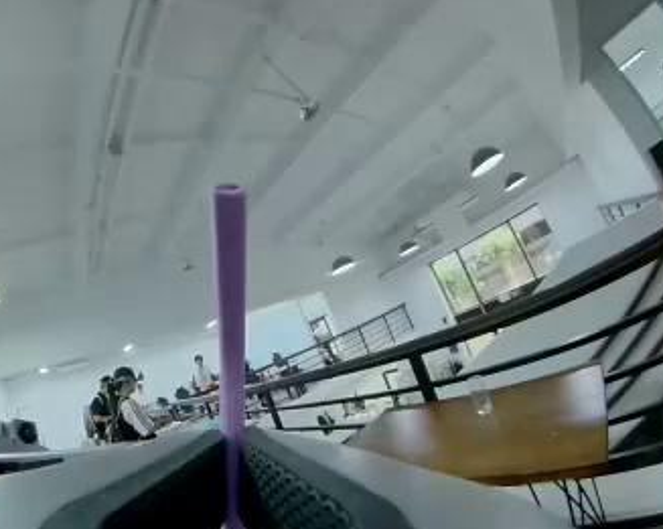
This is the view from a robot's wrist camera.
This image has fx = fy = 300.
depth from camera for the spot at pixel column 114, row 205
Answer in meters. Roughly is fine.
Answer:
Estimated at 3.01 meters.
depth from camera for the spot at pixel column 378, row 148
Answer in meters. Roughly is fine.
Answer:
Estimated at 5.33 meters.
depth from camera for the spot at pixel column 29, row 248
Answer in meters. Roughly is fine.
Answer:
Estimated at 2.64 meters.
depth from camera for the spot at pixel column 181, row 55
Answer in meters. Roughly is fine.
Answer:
Estimated at 2.14 meters.
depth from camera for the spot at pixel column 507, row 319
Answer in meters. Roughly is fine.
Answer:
Estimated at 1.30 meters.
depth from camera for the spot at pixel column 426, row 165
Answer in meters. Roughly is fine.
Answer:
Estimated at 6.64 meters.
